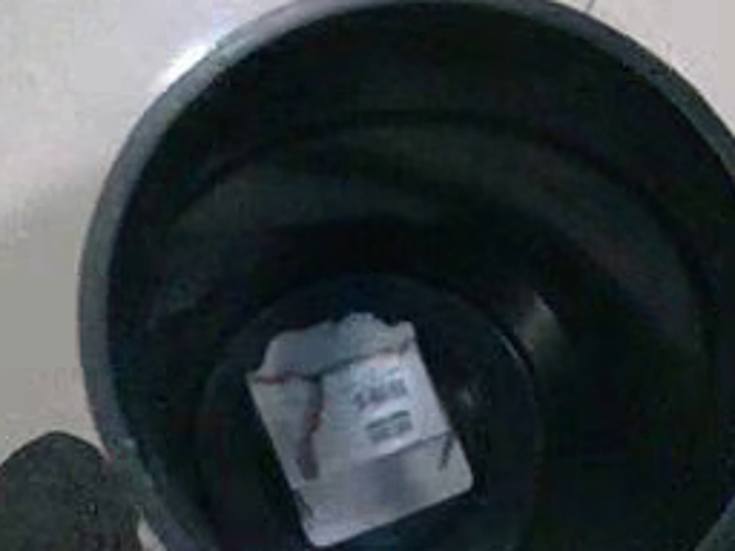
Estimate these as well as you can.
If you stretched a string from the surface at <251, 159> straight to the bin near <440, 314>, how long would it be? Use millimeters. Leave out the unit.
187

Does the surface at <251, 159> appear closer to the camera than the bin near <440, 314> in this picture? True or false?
True.

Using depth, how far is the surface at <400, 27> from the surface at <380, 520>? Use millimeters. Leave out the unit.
297

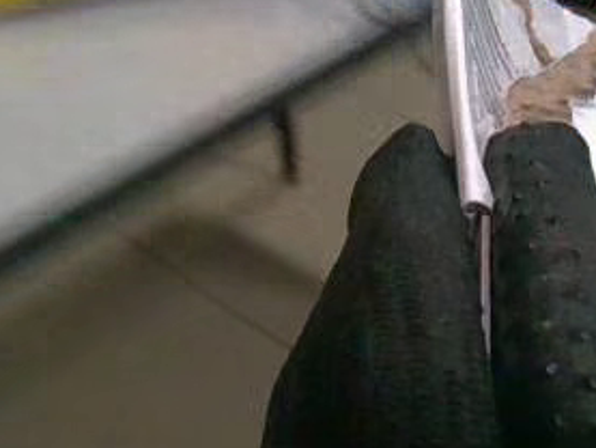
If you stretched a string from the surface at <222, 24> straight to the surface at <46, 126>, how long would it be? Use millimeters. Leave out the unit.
82

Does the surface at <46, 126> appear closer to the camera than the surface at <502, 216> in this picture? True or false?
False.

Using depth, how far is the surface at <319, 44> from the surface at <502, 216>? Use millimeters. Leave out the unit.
256

